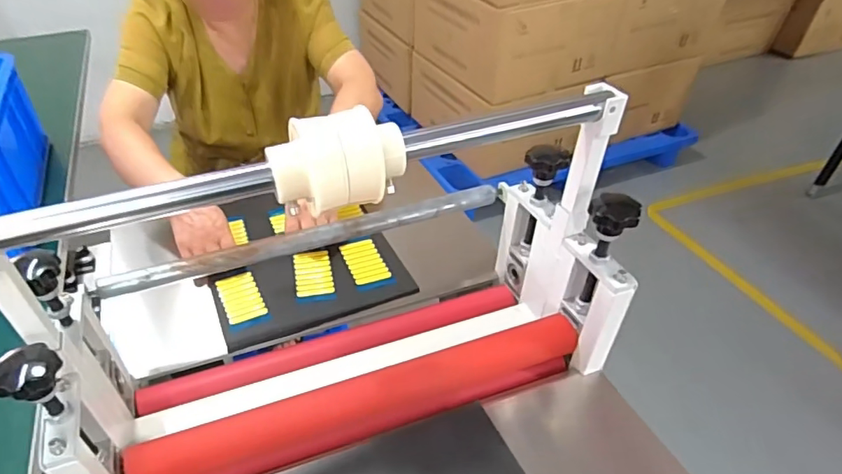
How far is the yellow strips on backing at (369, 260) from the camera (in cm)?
76.2
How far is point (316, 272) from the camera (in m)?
0.739
